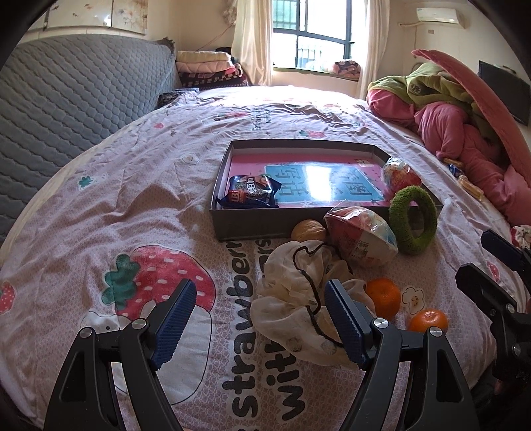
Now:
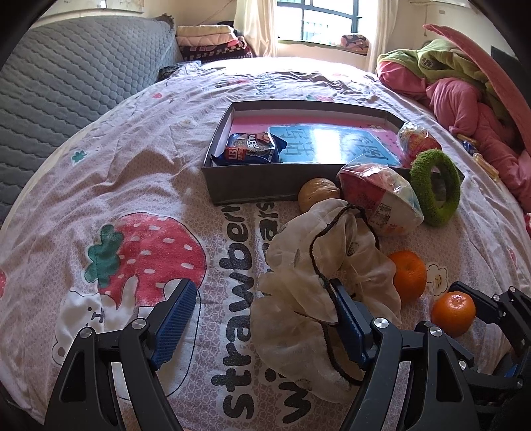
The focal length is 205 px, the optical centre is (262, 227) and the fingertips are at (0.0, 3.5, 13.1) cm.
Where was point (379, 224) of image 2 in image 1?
[359, 257]
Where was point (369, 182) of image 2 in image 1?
[350, 223]
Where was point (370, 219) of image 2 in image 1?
[350, 254]
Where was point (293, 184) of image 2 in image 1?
[286, 224]
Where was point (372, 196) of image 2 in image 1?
[352, 235]
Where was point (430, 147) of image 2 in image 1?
[409, 183]
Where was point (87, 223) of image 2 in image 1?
[101, 251]
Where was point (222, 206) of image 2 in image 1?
[226, 242]
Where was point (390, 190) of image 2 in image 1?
[367, 229]
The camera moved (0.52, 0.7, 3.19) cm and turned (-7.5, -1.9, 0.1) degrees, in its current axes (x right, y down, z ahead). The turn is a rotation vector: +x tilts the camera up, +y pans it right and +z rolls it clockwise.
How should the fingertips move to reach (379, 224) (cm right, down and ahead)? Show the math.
In image 1: (359, 257)
Lens distortion: too large to triangulate
Depth ≈ 12.9 cm
Right of the camera ≈ 8.4 cm
Down from the camera ≈ -0.2 cm
Offset = (right, down, depth) - fingertips = (8.4, -0.2, 12.9) - (0.0, 3.5, 13.1) = (8.4, -3.7, -0.2) cm
Is that point where the fingertips would close? no
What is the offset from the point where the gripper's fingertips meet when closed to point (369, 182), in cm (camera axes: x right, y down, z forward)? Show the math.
In image 1: (350, 223)
Lens distortion: too large to triangulate
Depth ≈ 12.1 cm
Right of the camera ≈ 7.2 cm
Down from the camera ≈ -3.0 cm
Offset = (right, down, depth) - fingertips = (7.2, -3.0, 12.1) - (0.0, 3.5, 13.1) = (7.2, -6.5, -1.0) cm
Is that point where the fingertips would close? no
